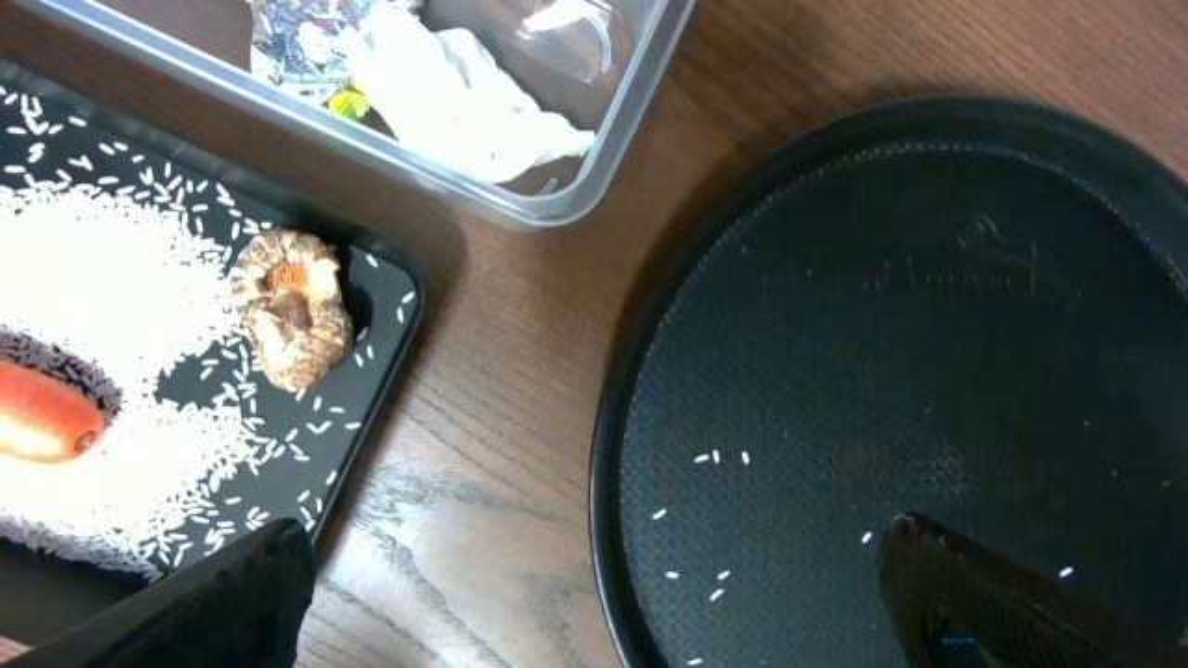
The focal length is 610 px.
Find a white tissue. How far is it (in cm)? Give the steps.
Pixel: (464, 119)
Edge pixels: (415, 151), (491, 58)
Size in pixels = √((491 - 415)² + (151 - 58)²) = 120 px
Real size ≈ 5.1 cm
Depth = focal length × real size / size in pixels = 610 × 5.1 / 120 = 25.9 cm
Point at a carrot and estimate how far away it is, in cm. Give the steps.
Pixel: (51, 420)
Edge pixels: (51, 379), (51, 462)
Size in pixels = 462 - 379 = 83 px
Real size ≈ 3.2 cm
Depth = focal length × real size / size in pixels = 610 × 3.2 / 83 = 23.5 cm
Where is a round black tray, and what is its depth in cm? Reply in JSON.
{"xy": [904, 336], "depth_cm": 29.1}
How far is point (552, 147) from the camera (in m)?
0.26
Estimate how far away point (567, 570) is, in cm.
27.5
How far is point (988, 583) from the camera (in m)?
0.07
